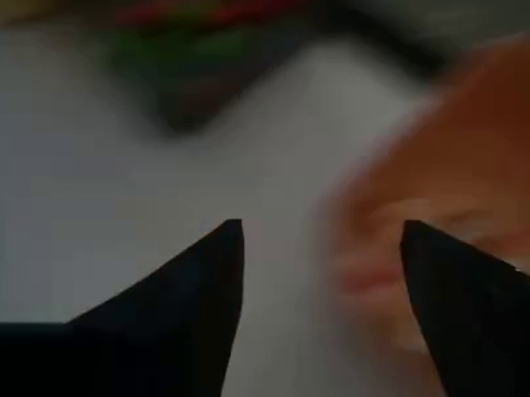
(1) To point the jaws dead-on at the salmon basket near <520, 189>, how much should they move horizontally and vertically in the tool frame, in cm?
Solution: To center the salmon basket near <520, 189> on the tool axis, the gripper moves 15.0 centimeters to the right and 6.3 centimeters down.
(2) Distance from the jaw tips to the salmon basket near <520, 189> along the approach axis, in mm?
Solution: To be level with the salmon basket near <520, 189>, the gripper must still advance 171 millimeters.
